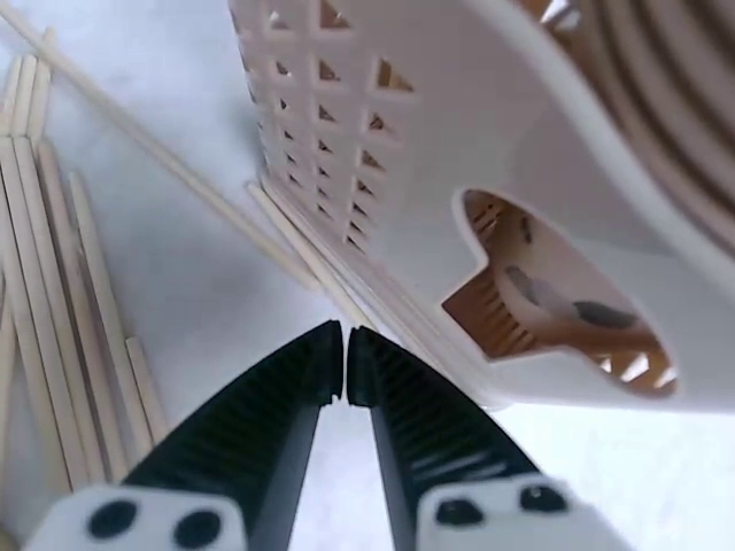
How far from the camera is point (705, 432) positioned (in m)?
0.21

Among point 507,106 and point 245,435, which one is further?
point 245,435

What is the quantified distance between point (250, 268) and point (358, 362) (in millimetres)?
95

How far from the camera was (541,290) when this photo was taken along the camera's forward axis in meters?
0.12

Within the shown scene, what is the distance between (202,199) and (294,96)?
9.7 centimetres

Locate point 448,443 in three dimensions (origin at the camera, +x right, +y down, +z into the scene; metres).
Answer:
(0.013, 0.030, 0.094)

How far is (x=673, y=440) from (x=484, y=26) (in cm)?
20.7

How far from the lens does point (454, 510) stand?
7.7cm

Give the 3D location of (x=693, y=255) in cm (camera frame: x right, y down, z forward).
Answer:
(4.0, -0.3, 6.5)

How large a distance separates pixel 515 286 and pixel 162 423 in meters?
0.14

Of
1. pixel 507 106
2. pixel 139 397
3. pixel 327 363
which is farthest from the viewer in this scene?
pixel 139 397

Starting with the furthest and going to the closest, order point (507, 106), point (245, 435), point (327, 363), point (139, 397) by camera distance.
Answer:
point (139, 397), point (327, 363), point (245, 435), point (507, 106)

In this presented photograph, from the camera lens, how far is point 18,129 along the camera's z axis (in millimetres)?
208

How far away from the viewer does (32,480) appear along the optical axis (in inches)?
6.95

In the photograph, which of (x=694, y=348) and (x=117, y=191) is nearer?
(x=694, y=348)

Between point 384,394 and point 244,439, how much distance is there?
0.100ft

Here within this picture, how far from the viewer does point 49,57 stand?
0.22 meters

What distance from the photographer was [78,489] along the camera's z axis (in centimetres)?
17.5

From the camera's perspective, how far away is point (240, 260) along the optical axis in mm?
208

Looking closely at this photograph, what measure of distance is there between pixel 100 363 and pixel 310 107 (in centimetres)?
12.6

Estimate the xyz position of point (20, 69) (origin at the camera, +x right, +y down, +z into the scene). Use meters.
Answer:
(-0.151, -0.088, 0.218)

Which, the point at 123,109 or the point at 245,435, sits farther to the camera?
the point at 123,109

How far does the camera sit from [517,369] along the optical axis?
141mm
